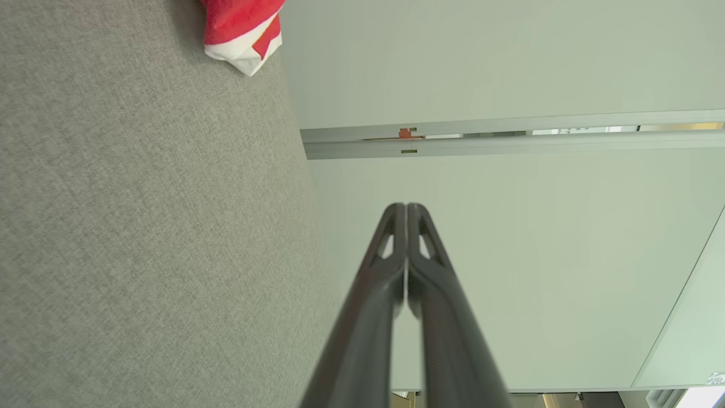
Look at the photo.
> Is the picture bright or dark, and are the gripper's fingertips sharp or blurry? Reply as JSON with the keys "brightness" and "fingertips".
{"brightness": "bright", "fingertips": "blurry"}
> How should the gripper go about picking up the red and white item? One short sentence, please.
Move over to it with the fingers open, then close them gently on an edge or corner and lift slowly.
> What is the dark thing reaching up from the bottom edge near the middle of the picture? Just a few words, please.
The gripper's two fingers
> Is the surface at x=609, y=159 set back farther from the camera than the surface at x=238, y=85?
Yes.
> What's the camera's distance to the surface at x=686, y=280? (in mm) A rough figure will do.
859 mm.
> what is distance of the point at x=242, y=2 to the camera
(in mm) A rough figure will do.
204 mm.
> Which would the camera see as farther away: the surface at x=470, y=184 or the surface at x=239, y=283?
The surface at x=470, y=184.
